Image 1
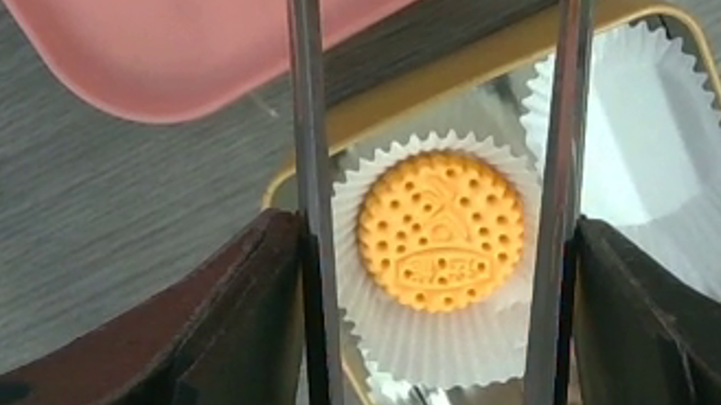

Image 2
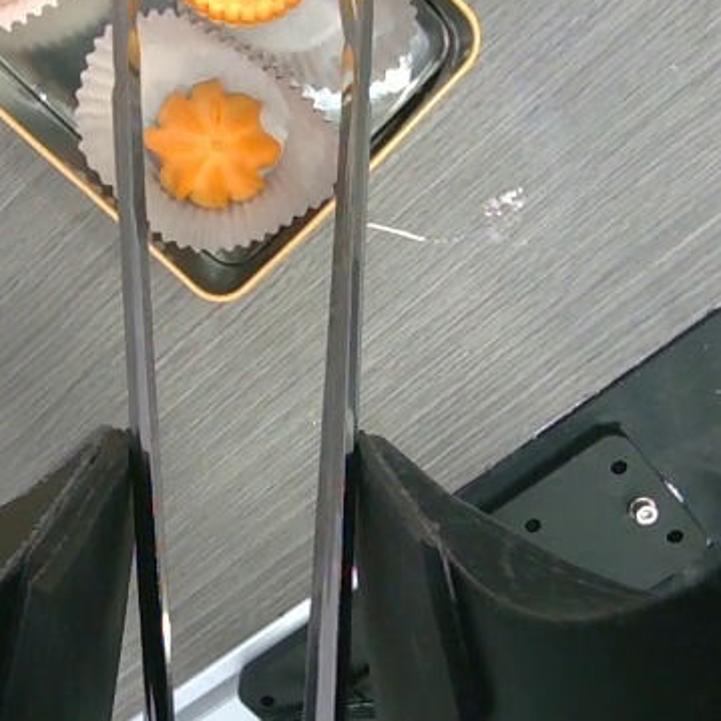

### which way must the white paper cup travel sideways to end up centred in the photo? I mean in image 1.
left

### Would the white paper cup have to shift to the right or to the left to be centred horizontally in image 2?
right

